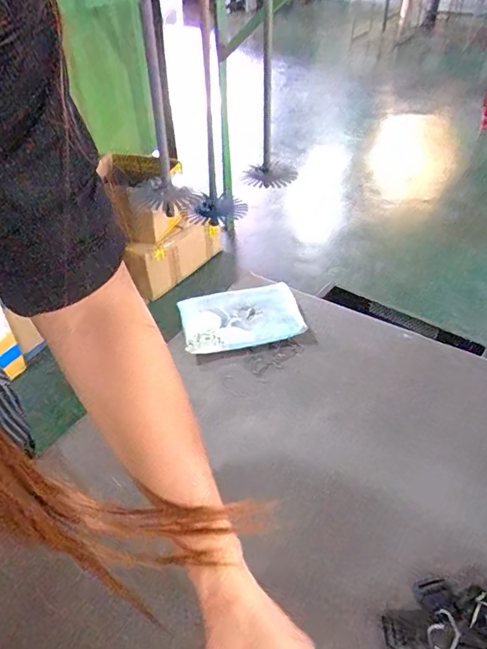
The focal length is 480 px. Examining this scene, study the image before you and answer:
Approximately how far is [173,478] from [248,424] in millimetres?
239

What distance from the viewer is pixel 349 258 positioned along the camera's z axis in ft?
6.194

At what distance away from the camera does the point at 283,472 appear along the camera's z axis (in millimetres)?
511

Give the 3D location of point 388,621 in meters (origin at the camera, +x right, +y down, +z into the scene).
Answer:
(0.119, 0.244, 0.395)

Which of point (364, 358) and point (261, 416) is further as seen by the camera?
point (364, 358)

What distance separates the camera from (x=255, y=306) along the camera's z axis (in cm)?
67.2

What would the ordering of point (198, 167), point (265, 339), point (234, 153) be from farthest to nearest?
point (234, 153)
point (198, 167)
point (265, 339)

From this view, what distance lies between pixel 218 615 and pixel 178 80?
5.115ft

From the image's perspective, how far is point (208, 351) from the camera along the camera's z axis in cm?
62.3

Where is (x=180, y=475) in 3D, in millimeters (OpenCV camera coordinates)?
(-42, 102, 322)

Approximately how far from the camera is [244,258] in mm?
2042

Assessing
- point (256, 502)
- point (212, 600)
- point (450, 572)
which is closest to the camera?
point (212, 600)

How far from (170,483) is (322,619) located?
197 millimetres

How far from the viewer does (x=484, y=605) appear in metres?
0.394

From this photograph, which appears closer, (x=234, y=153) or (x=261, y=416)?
(x=261, y=416)

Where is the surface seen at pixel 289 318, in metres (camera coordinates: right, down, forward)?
(0.063, -0.008, 0.656)

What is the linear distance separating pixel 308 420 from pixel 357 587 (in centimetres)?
18.6

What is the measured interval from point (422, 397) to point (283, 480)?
204mm

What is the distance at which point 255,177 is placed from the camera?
1658 mm

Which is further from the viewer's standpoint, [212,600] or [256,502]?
[256,502]

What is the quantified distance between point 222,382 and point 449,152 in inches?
94.21

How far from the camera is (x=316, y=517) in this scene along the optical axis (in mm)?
473

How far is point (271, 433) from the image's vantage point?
54.8cm
